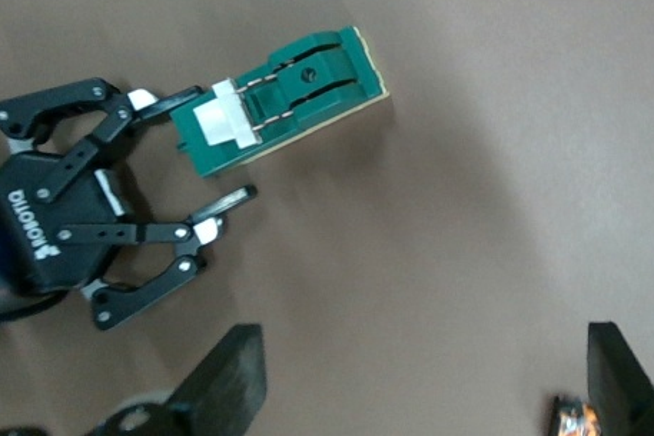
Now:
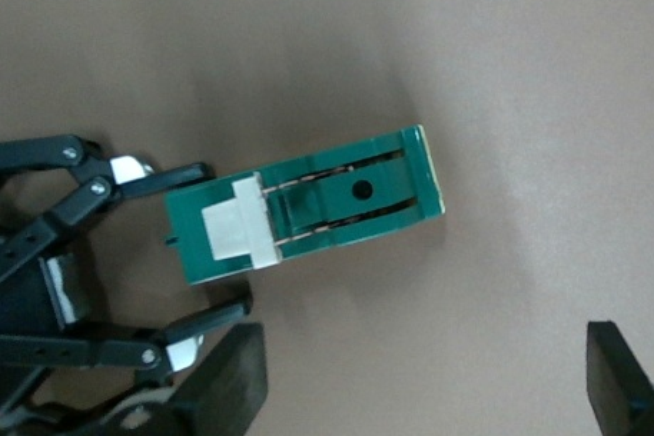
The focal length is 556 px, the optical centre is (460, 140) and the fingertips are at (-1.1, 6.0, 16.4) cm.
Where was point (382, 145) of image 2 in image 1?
[320, 39]
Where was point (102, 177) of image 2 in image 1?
[124, 106]
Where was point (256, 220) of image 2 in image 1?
[234, 111]
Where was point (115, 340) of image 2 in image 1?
[155, 224]
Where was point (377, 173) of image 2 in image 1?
[317, 61]
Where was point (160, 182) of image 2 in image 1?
[167, 104]
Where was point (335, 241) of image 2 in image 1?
[299, 124]
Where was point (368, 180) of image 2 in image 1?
[311, 67]
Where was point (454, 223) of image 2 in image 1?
[400, 104]
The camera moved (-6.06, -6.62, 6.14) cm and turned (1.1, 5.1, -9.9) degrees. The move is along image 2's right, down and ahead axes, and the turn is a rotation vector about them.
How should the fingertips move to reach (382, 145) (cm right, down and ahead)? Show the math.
In image 1: (320, 39)
Lens distortion: small
Without the rotation = (320, 39) rotated by (-1.1, -5.1, 9.9) degrees = (286, 20)
Shift in y = 20 − 145 = -125 px
Pixels from centre = 20 − 140 = -120 px
Depth = (focal length × move down − pixels from centre × move ahead) / shift = (556 × (-6.62) − (-120) × 6.14) / (-125) = (-3680.72 − (-736.8)) / (-125) = -2943.92 / (-125) = 23.6 cm
Right of the camera = (x − centre x) × depth / focal length = (382 − 460) × 23.6 / 556 = -3.3 cm
Down from the camera = (y − centre y) × depth / focal length = (145 − 140) × 23.6 / 556 = 0.2 cm
From the fingertips = (right, down, depth) − fingertips = (-3.3, 0.2, 23.6) − (-1.1, 6.0, 16.4) = (-2.2, -5.8, 7.2) cm
Is that point where the fingertips would close? no
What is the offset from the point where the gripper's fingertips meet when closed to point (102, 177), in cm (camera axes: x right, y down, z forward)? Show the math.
In image 1: (124, 106)
Lens distortion: small
Without the rotation = (124, 106) rotated by (-1.1, -5.1, 9.9) degrees = (64, 50)
Shift in y = 50 − 177 = -127 px
Pixels from centre = 50 − 140 = -90 px
Depth = (focal length × move down − pixels from centre × move ahead) / shift = (556 × (-6.62) − (-90) × 6.14) / (-127) = (-3680.72 − (-552.6)) / (-127) = -3128.12 / (-127) = 24.6 cm
Right of the camera ≈ -16.0 cm
Down from the camera ≈ 1.7 cm
From the fingertips = (right, down, depth) − fingertips = (-16.0, 1.7, 24.6) − (-1.1, 6.0, 16.4) = (-14.9, -4.3, 8.2) cm
Is that point where the fingertips would close? no
